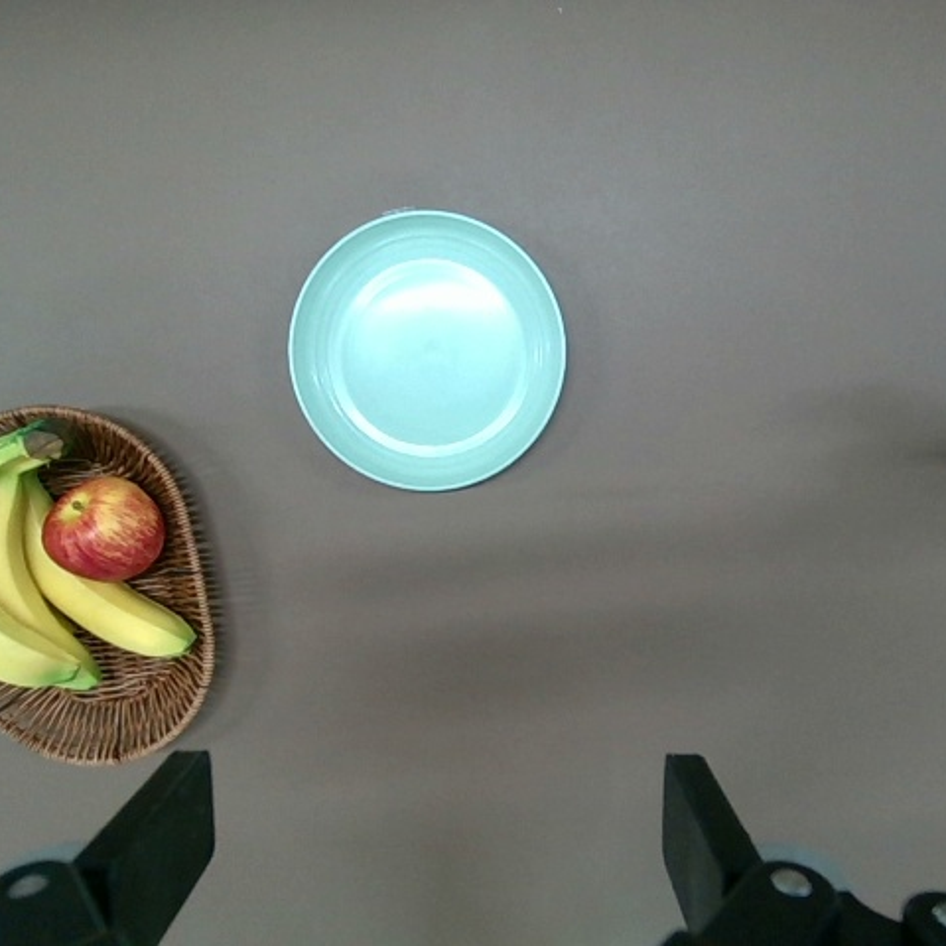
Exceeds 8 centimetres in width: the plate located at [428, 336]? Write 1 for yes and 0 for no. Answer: 1
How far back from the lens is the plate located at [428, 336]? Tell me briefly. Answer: Approximately 56.1 centimetres.
